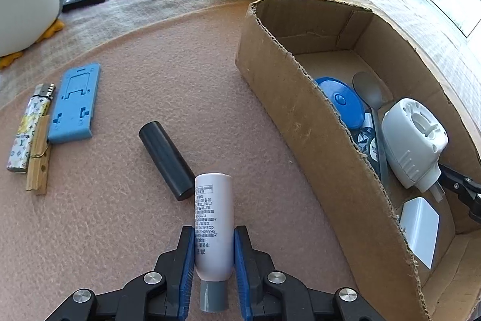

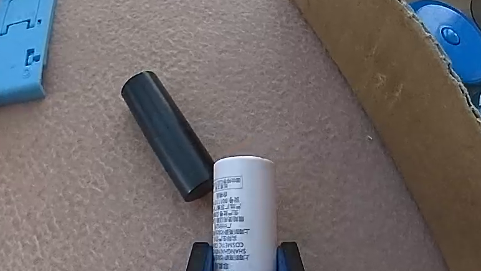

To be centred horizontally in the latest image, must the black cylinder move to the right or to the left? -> right
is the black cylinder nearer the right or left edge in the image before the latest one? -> left
